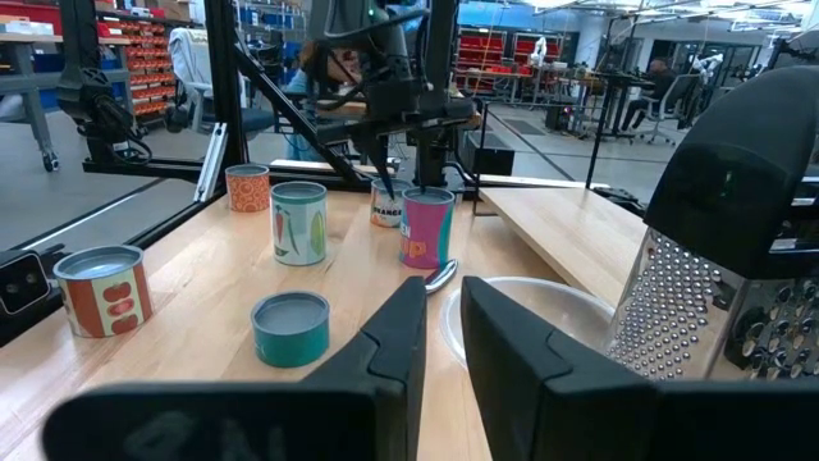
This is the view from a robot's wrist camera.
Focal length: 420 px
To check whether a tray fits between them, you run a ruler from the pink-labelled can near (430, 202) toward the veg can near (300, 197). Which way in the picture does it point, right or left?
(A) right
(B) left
(B) left
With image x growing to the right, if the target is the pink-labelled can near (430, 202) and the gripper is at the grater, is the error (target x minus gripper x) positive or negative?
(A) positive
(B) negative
(B) negative
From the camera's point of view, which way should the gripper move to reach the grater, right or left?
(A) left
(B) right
(B) right
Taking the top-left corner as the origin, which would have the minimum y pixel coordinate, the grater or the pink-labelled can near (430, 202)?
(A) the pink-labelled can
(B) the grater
(A) the pink-labelled can
